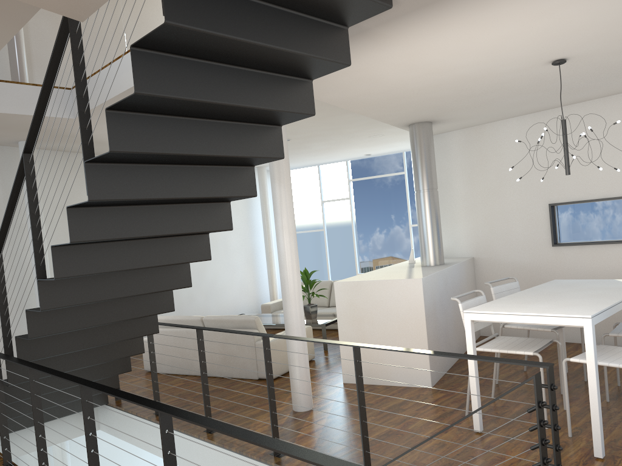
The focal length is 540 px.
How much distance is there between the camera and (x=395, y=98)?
399 cm

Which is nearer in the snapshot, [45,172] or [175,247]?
[175,247]

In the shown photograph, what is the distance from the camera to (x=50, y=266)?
5646 millimetres

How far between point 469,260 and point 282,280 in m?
2.47

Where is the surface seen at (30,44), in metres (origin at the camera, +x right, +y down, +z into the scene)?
(-2.93, -2.12, 5.63)

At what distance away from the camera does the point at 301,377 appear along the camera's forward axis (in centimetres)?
384

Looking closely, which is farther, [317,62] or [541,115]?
[541,115]

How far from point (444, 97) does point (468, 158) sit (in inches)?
66.0

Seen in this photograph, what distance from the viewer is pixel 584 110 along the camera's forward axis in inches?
190

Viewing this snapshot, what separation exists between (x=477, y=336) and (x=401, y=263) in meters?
1.08

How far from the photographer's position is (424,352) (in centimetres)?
234

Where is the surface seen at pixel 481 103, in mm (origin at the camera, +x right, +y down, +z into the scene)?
(1417, -1192, 4463)

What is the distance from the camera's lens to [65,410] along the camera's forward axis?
4.28 meters

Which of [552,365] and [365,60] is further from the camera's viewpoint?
[365,60]

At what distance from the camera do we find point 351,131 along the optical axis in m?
6.33

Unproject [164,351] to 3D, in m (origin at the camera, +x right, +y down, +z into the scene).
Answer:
(-1.46, 1.03, 5.34)

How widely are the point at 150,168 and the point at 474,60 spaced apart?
79.1 inches

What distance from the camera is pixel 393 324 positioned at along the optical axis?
4.22m

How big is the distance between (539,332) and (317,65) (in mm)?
4023

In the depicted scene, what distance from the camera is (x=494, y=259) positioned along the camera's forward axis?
18.2 feet

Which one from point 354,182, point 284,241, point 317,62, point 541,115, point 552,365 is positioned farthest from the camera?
point 354,182

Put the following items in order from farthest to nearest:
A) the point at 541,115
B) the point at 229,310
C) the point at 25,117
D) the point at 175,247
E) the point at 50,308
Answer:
the point at 229,310 → the point at 541,115 → the point at 25,117 → the point at 175,247 → the point at 50,308

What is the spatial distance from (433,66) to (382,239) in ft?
19.0
